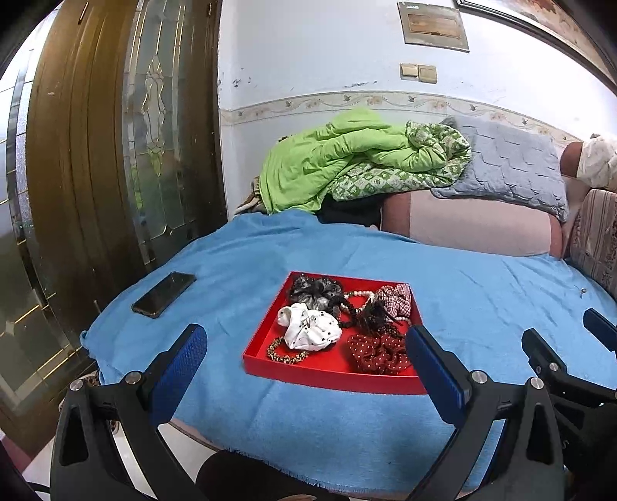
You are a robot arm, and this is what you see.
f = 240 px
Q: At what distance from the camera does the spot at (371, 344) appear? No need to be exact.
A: 28 cm
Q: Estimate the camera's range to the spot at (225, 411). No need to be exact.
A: 22 cm
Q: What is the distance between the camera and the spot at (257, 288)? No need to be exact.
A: 47 cm
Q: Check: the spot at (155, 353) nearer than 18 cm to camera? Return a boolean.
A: false
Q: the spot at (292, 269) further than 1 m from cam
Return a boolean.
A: false
